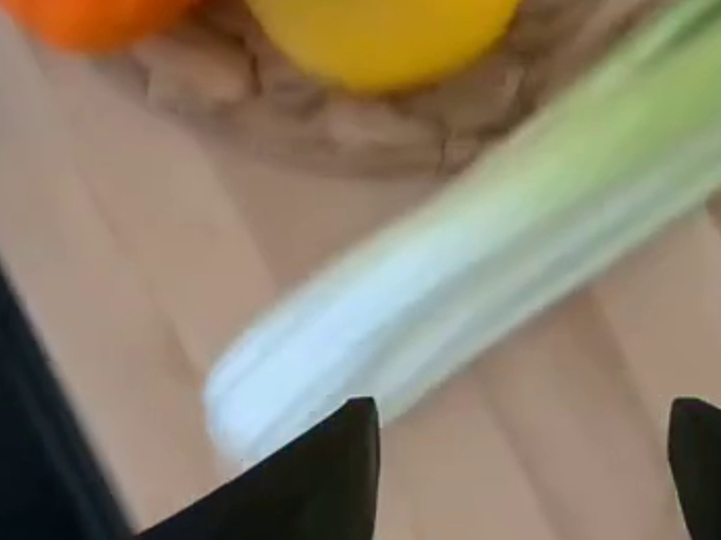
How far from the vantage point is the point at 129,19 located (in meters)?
0.195

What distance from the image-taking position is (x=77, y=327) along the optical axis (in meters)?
0.281

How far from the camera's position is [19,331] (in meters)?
0.292

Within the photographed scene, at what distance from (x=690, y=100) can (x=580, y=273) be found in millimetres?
58

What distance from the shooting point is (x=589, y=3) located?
0.627ft

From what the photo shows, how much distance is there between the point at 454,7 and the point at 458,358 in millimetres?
96

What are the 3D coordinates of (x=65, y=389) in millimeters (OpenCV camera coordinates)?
(-114, 47, 284)

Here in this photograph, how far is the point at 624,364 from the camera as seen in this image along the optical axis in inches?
7.84

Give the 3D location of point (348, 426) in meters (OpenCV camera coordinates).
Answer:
(-0.001, 0.021, 0.092)

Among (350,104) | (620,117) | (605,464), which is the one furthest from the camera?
(350,104)

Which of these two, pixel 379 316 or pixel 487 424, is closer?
pixel 379 316

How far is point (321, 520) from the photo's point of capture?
0.234 ft

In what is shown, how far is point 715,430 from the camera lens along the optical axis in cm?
8.4

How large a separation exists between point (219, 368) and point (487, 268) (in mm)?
82

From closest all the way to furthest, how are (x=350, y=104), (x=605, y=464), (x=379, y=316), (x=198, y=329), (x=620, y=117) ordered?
1. (x=620, y=117)
2. (x=379, y=316)
3. (x=605, y=464)
4. (x=350, y=104)
5. (x=198, y=329)

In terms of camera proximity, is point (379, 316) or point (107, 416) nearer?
point (379, 316)

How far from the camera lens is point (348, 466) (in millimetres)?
81

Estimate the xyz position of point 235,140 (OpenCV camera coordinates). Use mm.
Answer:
(-41, -44, 245)

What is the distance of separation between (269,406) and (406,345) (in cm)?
4.1

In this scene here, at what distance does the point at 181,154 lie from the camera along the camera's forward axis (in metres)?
0.261

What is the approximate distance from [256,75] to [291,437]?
12.2cm

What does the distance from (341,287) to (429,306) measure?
24mm
